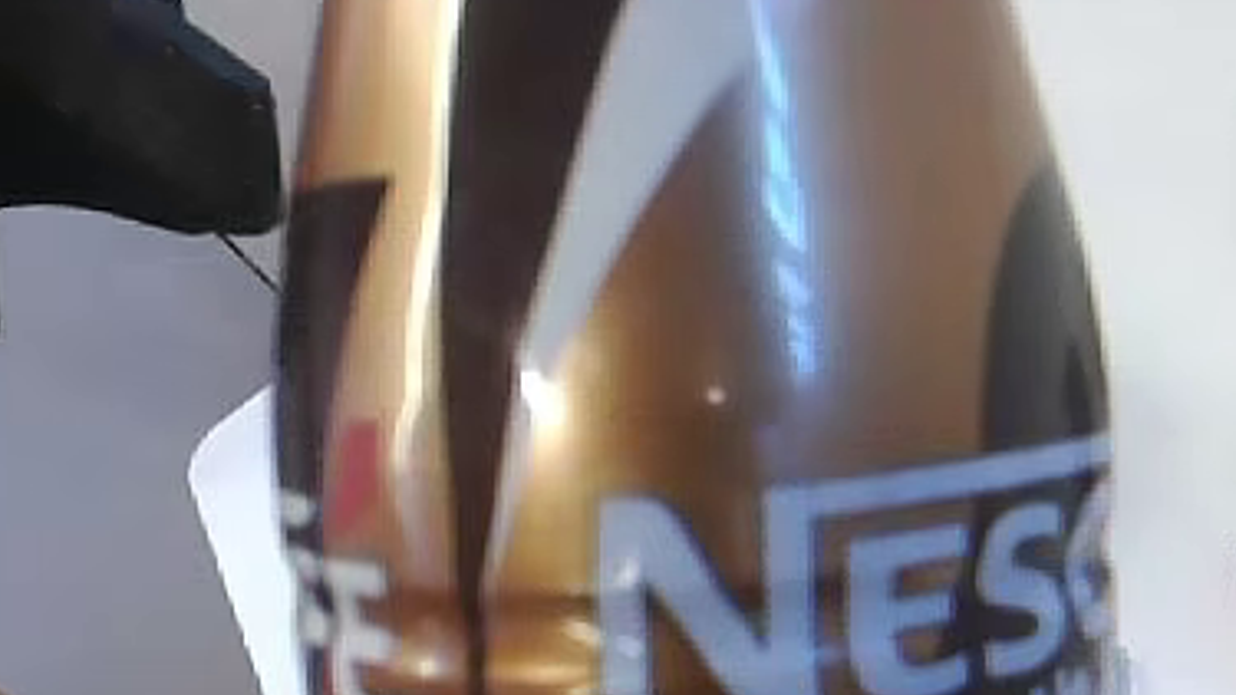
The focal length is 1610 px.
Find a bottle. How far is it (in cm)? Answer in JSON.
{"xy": [697, 449], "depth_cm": 8.4}
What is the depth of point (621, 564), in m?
0.085
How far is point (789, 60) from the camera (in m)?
0.083
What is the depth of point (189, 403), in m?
1.313
